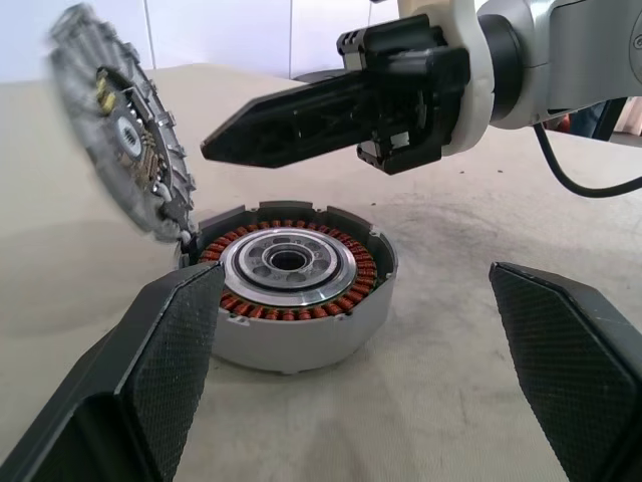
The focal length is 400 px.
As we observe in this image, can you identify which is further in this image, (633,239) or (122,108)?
(633,239)

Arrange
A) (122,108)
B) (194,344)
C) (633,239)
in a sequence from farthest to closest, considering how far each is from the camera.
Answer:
(633,239), (122,108), (194,344)

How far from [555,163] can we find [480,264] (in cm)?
7.5

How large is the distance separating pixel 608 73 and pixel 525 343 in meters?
0.143

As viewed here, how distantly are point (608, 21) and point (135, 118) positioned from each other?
189mm

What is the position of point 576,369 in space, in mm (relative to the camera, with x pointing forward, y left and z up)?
(68, -45, -21)

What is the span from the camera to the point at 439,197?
0.298 metres

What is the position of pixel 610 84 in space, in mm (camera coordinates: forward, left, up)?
(164, -123, 69)

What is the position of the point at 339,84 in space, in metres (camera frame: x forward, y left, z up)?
(0.150, -0.007, 0.062)

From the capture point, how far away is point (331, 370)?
151 millimetres

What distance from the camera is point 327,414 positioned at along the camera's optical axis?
0.133 metres

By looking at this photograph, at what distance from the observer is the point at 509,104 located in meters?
0.175

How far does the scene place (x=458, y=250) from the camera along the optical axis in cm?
23.3

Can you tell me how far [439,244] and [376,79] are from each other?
0.119m

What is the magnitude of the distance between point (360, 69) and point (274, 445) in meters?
0.140

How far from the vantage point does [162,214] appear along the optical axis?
0.152 meters

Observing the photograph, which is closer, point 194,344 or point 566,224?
point 194,344

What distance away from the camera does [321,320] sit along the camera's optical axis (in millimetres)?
138

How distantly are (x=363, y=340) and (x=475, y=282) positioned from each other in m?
0.081

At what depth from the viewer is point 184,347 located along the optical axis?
0.076 metres

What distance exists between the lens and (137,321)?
0.067m

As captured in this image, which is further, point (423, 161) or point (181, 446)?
point (423, 161)

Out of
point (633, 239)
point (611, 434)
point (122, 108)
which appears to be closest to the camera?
point (611, 434)
